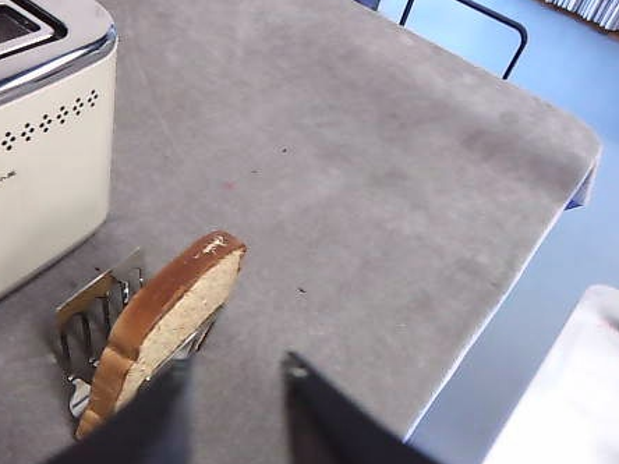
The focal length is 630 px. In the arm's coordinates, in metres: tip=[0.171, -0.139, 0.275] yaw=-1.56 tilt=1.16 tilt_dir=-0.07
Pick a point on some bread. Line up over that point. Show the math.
Bread: pixel (180, 308)
Going straight down, the gripper lands: below the picture
Offset right in the picture ≈ -0.008 m
Offset up in the picture ≈ 0.133 m
Picture right, in the arm's axes = (cos(yaw), sin(yaw)) = (cos(-1.56), sin(-1.56)) = (0.011, -1.000)
Picture up, in the arm's axes = (-sin(yaw), cos(yaw)) = (1.000, 0.011)
Move = offset right * picture right + offset up * picture up = -0.008 * (0.011, -1.000) + 0.133 * (1.000, 0.011) = (0.133, 0.009) m
New position = tip + move = (0.171, -0.139) + (0.133, 0.009) = (0.304, -0.130) m
Length of the move = sqrt(0.133^2 + 0.009^2) = 0.133 m
Already lined up (within 0.02 m)? 0.133 >= 0.02, so no
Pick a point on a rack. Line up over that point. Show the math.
Rack: pixel (94, 308)
Going straight down, the gripper lands: below the picture
Offset right in the picture ≈ -0.066 m
Offset up in the picture ≈ 0.224 m
Picture right, in the arm's axes = (cos(yaw), sin(yaw)) = (cos(-1.56), sin(-1.56)) = (0.011, -1.000)
Picture up, in the arm's axes = (-sin(yaw), cos(yaw)) = (1.000, 0.011)
Move = offset right * picture right + offset up * picture up = -0.066 * (0.011, -1.000) + 0.224 * (1.000, 0.011) = (0.223, 0.068) m
New position = tip + move = (0.171, -0.139) + (0.223, 0.068) = (0.394, -0.071) m
Length of the move = sqrt(0.223^2 + 0.068^2) = 0.233 m
Already lined up (within 0.02 m)? 0.233 >= 0.02, so no
